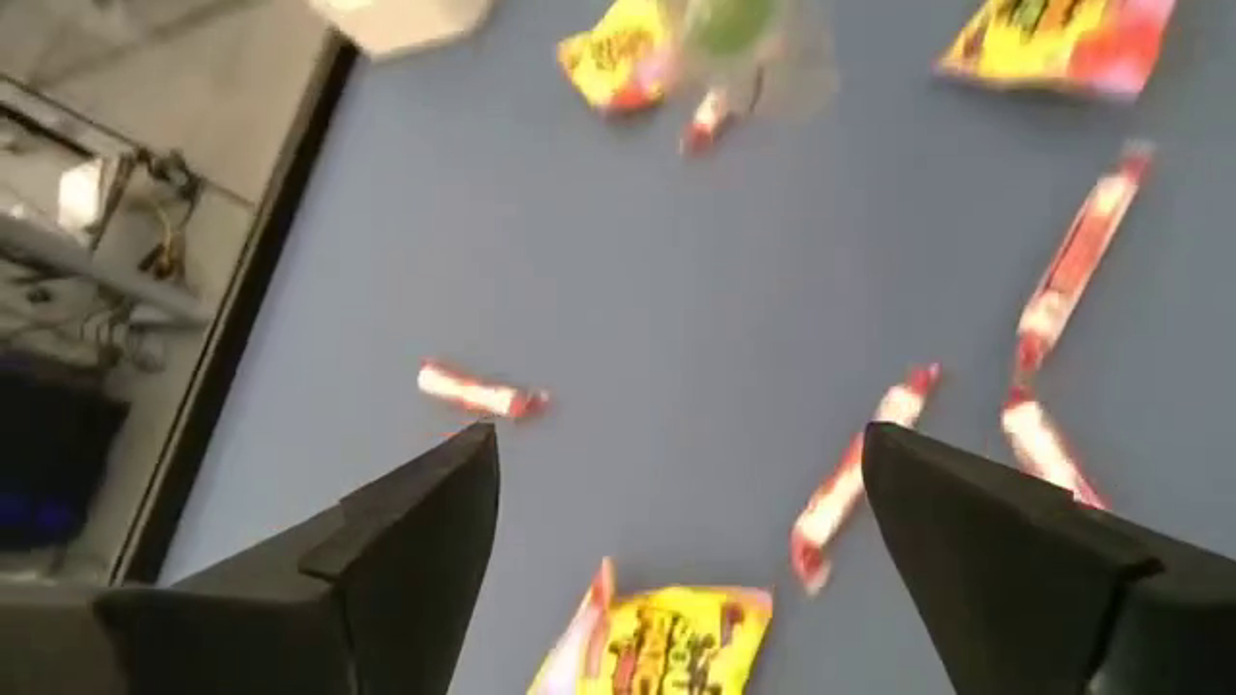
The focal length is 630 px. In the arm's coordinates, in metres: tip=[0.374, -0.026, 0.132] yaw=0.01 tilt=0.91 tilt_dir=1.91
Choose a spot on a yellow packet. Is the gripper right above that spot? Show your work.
Yellow packet: at (667, 643)
Spot straight below the gripper: (799, 574)
Offset right in the image ≈ -0.046 m
Offset up in the image ≈ -0.021 m
Image right, in the arm's axes = (cos(yaw), sin(yaw)) = (cos(0.01), sin(0.01)) = (1.000, 0.010)
Image up, in the arm's axes = (-sin(yaw), cos(yaw)) = (-0.010, 1.000)
Move = offset right × image right + offset up × image up = -0.046 × (1.000, 0.010) + (-0.021) × (-0.010, 1.000) = (-0.046, -0.021) m
New position = tip + move = (0.374, -0.026) + (-0.046, -0.021) = (0.328, -0.047) m
Length of the move = √((-0.046)² + (-0.021)²) = 0.051 m
Lined up (within 0.02 m)? 0.051 ≥ 0.02, so no
